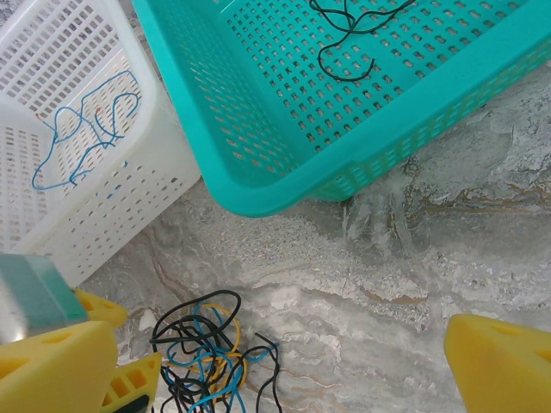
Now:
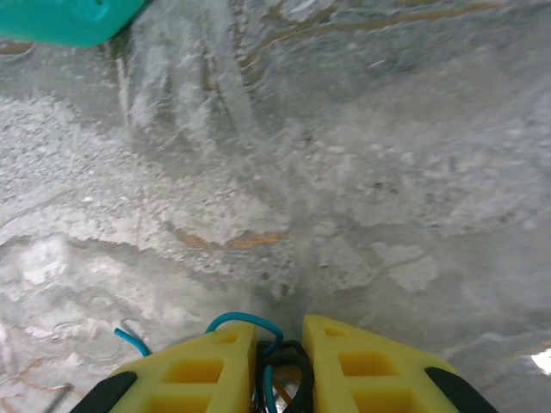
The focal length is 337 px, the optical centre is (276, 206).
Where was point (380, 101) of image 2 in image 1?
[476, 244]
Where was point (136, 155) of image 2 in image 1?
[347, 251]
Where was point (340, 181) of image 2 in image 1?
[455, 277]
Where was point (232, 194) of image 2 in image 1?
[397, 276]
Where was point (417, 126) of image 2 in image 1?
[494, 257]
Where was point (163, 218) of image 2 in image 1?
[358, 284]
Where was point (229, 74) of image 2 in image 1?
[401, 222]
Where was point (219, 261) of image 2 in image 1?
[387, 308]
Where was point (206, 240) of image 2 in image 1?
[381, 297]
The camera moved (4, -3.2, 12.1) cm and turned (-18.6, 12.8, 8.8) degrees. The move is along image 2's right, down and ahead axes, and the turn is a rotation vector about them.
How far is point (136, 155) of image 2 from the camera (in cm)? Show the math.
Match in image 1: (347, 251)
Lens distortion: small
Without the rotation = (347, 251) rotated by (18.6, -12.8, -8.8) degrees = (268, 135)
Parallax in x = 268 - 136 = 132 px
Pixels from centre = 268 - 276 = -8 px
Depth = (focal length * move right - pixels from centre * move ahead) / parallax = (337 * 4 - (-8) * 12.1) / 132 = (1348 - (-96.8)) / 132 = 1444.8 / 132 = 10.9 cm
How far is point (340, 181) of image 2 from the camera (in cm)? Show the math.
Match in image 1: (455, 277)
Lens distortion: small
Without the rotation = (455, 277) rotated by (18.6, -12.8, -8.8) degrees = (367, 145)
Parallax in y = 145 - 181 = -36 px
Pixels from centre = 145 - 206 = -61 px
Depth = (focal length * move down - pixels from centre * move ahead) / parallax = (337 * (-3.2) - (-61) * 12.1) / (-36) = (-1078.4 - (-738.1)) / (-36) = -340.3 / (-36) = 9.5 cm
